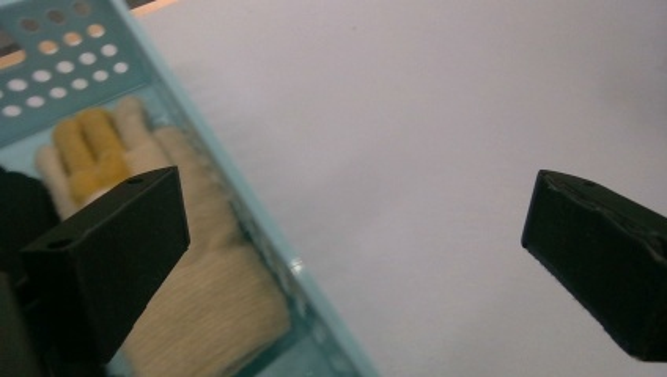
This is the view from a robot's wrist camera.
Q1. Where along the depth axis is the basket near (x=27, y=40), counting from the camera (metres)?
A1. 0.207

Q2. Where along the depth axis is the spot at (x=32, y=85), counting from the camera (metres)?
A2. 0.225

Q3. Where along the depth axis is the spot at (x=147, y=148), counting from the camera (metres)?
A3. 0.206

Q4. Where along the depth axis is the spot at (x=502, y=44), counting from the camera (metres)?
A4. 0.318

